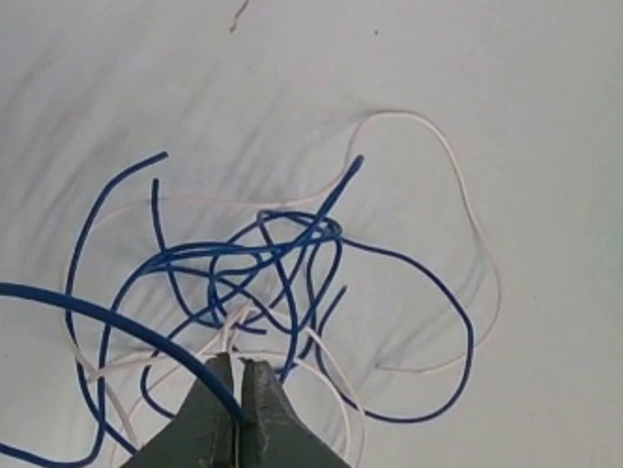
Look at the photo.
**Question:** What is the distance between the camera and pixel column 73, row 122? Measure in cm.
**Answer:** 22 cm

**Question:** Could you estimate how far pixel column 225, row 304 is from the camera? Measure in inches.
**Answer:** 10 in

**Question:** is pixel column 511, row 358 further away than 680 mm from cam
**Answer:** no

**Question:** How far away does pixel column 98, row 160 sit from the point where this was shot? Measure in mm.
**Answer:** 228 mm

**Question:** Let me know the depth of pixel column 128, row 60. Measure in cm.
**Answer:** 23 cm

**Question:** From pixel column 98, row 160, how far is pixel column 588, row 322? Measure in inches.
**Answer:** 9 in

